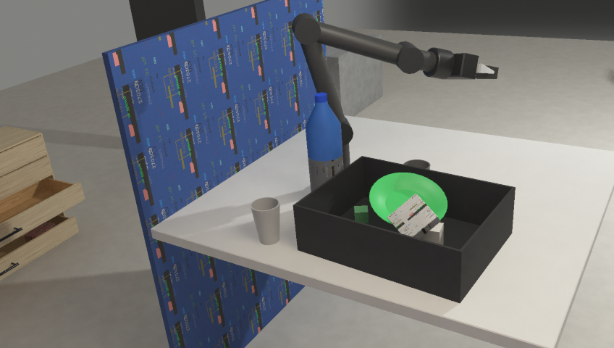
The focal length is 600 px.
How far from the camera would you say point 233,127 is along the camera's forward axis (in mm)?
1779

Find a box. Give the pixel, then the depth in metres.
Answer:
[413,217], 1.269 metres

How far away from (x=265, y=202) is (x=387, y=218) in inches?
12.00

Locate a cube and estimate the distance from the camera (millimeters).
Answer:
[361,214], 1476 millimeters

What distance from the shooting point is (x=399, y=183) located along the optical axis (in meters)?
1.421

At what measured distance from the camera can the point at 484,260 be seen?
1266mm

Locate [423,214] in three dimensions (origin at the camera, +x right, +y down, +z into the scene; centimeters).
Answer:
(24.5, 8.4, 126.2)

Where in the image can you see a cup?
[266, 219]

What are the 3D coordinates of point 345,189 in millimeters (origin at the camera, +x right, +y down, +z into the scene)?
(98, 39, 1526)

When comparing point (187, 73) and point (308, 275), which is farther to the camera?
point (187, 73)

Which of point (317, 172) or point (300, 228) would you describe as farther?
point (317, 172)

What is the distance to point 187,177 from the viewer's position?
1.648m

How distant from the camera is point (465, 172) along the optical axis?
1706 mm

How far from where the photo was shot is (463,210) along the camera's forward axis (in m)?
1.448

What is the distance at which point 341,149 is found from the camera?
4.897 feet

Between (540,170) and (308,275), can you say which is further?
(540,170)

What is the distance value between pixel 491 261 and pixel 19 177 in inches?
81.92

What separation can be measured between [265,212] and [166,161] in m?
0.344

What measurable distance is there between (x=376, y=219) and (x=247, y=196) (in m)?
0.383

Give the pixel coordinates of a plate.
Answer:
(402,190)

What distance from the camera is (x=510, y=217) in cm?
136.6
